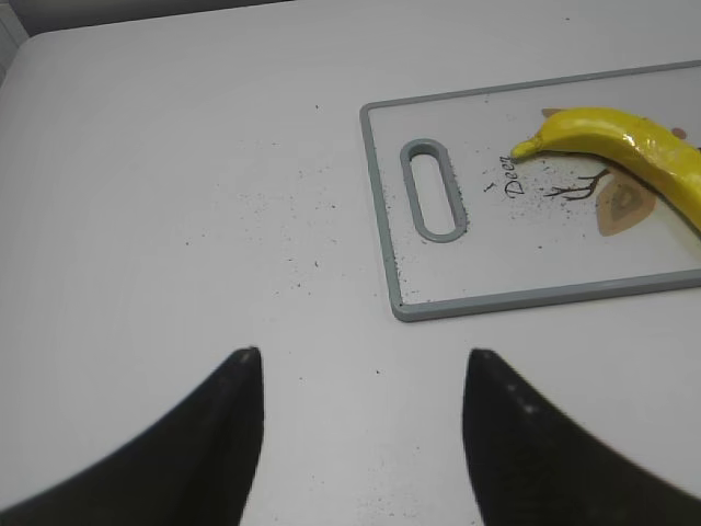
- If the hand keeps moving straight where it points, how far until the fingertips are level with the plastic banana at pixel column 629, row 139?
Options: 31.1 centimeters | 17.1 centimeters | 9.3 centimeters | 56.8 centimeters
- 31.1 centimeters
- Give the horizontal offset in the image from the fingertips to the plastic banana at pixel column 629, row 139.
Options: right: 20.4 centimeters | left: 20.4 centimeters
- right: 20.4 centimeters
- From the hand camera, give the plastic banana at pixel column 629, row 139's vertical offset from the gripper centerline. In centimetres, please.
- Up: 0.5 centimeters
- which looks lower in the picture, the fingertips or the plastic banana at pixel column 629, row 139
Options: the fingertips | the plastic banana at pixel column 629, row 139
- the fingertips
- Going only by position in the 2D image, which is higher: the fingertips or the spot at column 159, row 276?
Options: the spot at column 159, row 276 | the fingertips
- the spot at column 159, row 276
